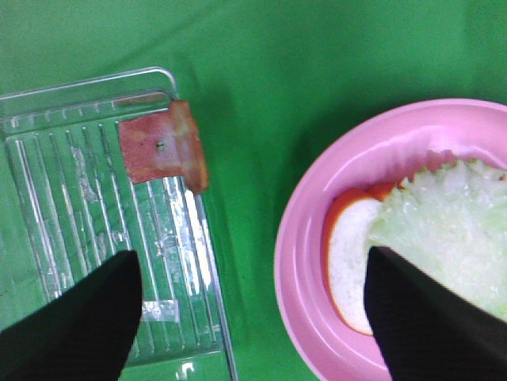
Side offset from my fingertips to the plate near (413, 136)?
104 mm to the right or so.
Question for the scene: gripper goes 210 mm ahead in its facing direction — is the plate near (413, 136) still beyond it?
No
